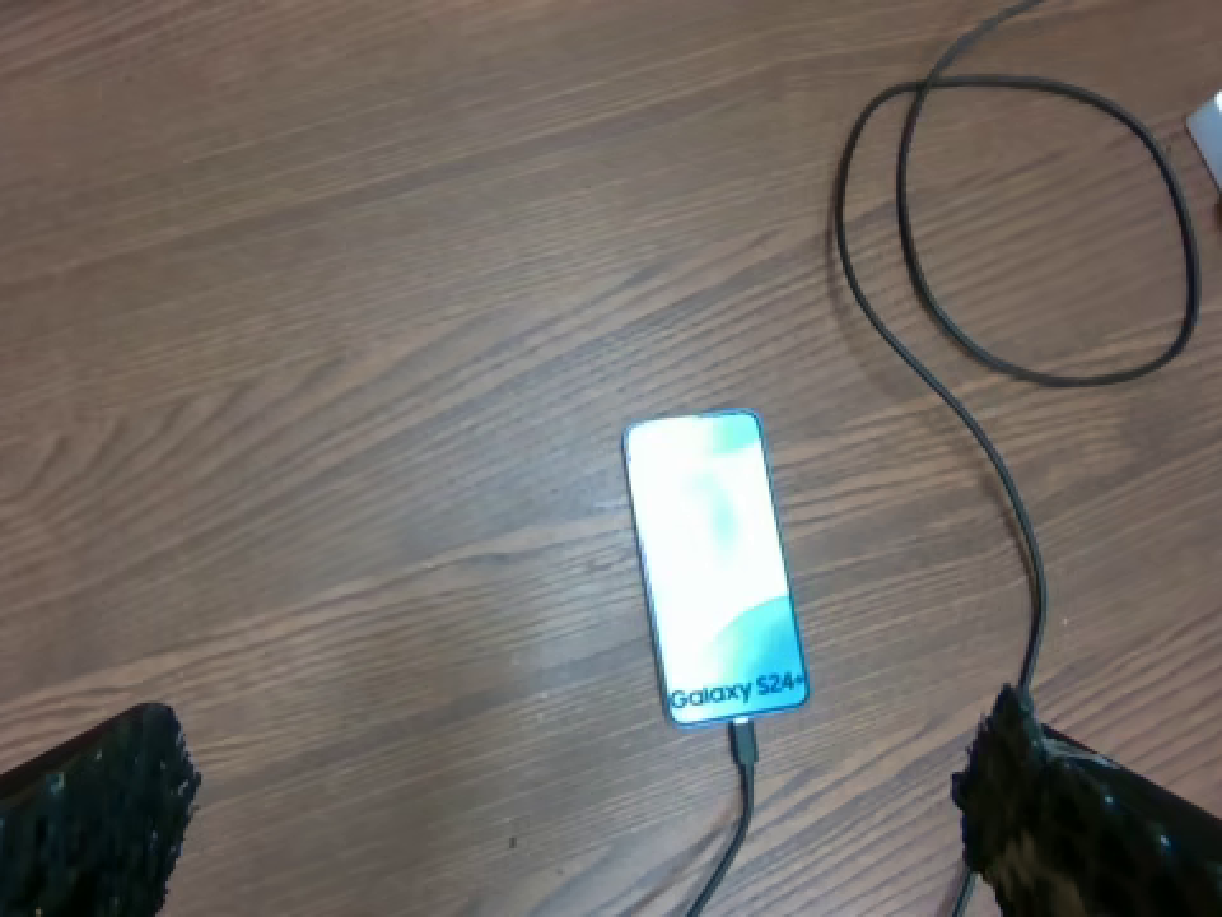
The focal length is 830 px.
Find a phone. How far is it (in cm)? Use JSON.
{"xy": [729, 648], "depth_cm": 42.7}
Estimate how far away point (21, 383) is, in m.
0.43
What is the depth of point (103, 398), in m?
0.43
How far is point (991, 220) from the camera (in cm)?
49.5
